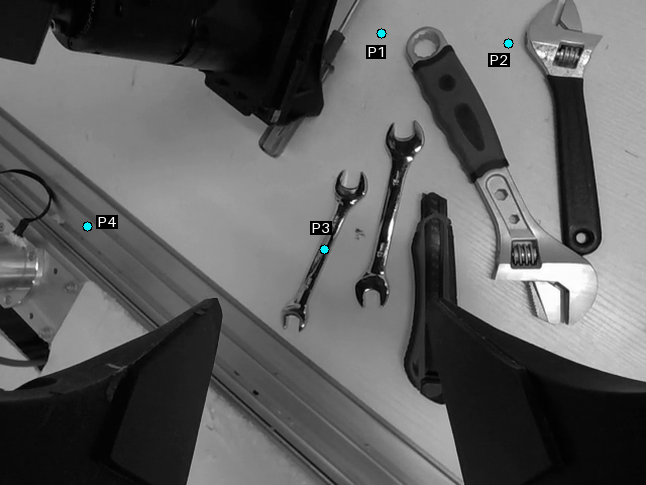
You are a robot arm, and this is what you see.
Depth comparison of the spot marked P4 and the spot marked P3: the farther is the spot marked P4.
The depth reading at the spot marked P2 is 308 mm.
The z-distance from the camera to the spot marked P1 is 339 mm.
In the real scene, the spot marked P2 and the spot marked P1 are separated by 103 mm, point to point.
